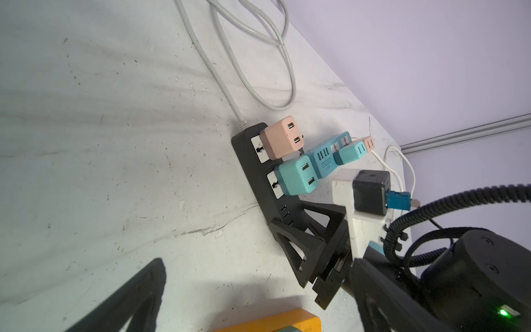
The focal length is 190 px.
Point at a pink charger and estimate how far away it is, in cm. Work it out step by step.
Pixel: (283, 137)
Edges: (264, 147), (299, 130)
Apparent size = sqrt((299 - 264)**2 + (147 - 130)**2) = 39 px
Actual size ~ 5.0 cm
Distance from the camera = focal length * actual size / apparent size = 190 * 5.0 / 39 = 24.4 cm
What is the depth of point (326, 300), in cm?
19.5
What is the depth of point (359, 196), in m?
0.17
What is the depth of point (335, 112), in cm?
46.8
